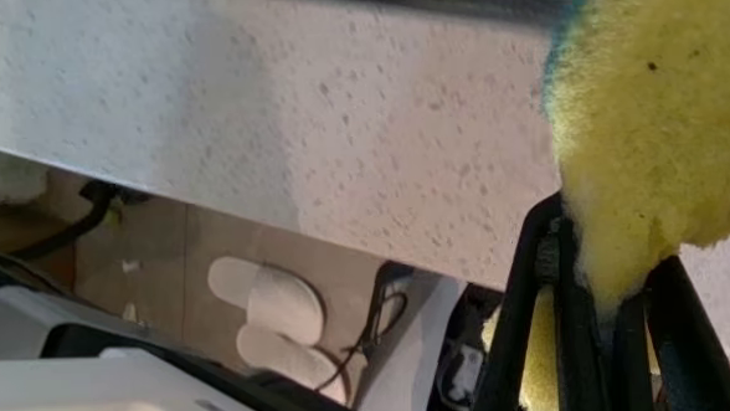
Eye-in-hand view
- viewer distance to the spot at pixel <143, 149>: 0.41 meters
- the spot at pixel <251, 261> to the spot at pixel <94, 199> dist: 0.37 meters
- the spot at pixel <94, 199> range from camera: 1.73 meters
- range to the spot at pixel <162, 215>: 1.70 meters
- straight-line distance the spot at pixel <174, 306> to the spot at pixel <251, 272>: 0.24 meters
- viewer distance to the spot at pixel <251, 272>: 1.57 meters
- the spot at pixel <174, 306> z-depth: 1.72 meters
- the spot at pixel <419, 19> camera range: 0.32 meters
